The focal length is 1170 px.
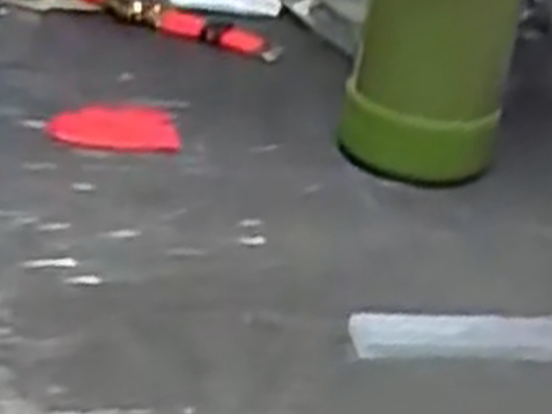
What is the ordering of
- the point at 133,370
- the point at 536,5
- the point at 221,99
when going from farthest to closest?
the point at 536,5
the point at 221,99
the point at 133,370

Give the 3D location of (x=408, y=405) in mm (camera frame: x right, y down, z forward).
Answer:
(57, 87, 522)

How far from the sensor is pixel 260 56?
2.897 feet

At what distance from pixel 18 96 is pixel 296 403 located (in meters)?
0.335

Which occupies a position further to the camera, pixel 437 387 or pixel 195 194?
pixel 195 194

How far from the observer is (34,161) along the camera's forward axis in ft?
2.159

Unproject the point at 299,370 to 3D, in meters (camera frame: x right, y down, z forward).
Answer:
(0.010, 0.074, 0.534)

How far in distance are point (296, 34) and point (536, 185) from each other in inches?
9.57

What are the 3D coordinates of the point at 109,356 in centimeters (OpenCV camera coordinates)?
(-7.2, 6.5, 50.6)

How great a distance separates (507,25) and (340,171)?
13.0 centimetres

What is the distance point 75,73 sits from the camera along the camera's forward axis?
79.3 cm

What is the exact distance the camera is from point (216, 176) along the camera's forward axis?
0.693 m

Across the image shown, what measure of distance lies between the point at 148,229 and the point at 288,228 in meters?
0.080

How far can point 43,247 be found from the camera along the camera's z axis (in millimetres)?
581

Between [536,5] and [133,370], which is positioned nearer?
[133,370]

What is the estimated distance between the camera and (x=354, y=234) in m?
0.656

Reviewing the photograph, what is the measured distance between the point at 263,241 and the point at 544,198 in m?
0.212

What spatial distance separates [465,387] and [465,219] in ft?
0.545

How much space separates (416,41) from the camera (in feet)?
2.297

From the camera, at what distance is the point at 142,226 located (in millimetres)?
621

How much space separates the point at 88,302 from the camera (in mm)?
543

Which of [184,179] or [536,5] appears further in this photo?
[536,5]

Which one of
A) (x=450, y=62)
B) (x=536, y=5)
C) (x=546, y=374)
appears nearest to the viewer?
(x=546, y=374)
